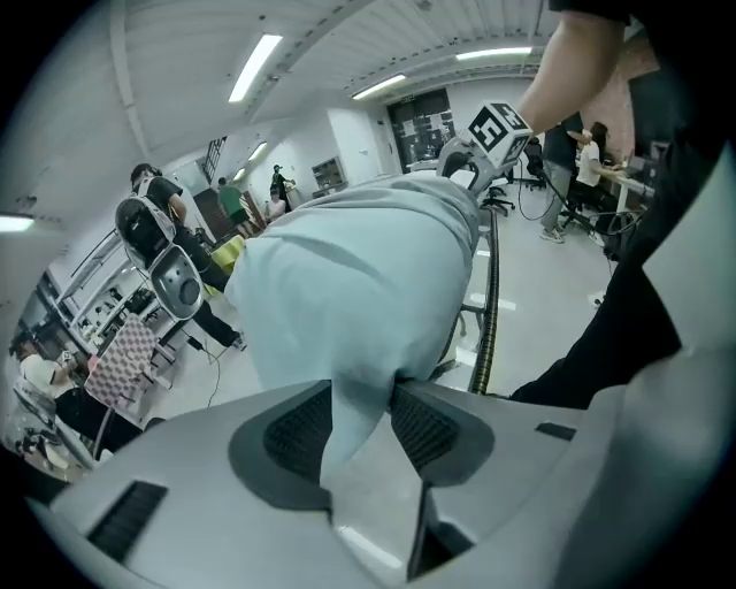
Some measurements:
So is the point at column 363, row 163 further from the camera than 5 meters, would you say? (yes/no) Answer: no
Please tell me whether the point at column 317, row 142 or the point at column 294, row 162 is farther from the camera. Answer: I'd go with the point at column 294, row 162.
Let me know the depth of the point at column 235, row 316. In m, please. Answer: It's about 1.74 meters away.
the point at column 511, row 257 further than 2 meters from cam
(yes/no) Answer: no
